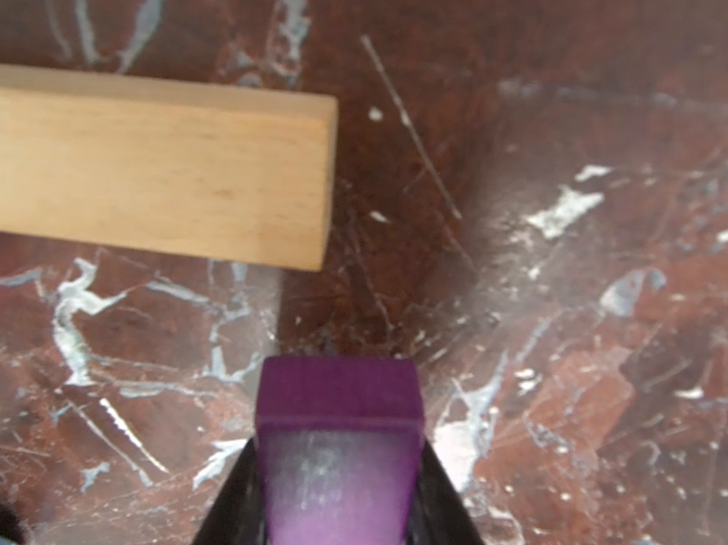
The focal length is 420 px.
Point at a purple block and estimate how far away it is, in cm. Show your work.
Pixel: (341, 420)
Edges: (261, 470), (417, 470)
Size in pixels = 417 - 261 = 156 px
True size ≈ 2.9 cm
Depth = focal length · true size / size in pixels = 420 · 2.9 / 156 = 7.8 cm
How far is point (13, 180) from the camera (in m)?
0.07
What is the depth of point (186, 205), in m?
0.07
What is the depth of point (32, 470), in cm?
13.9
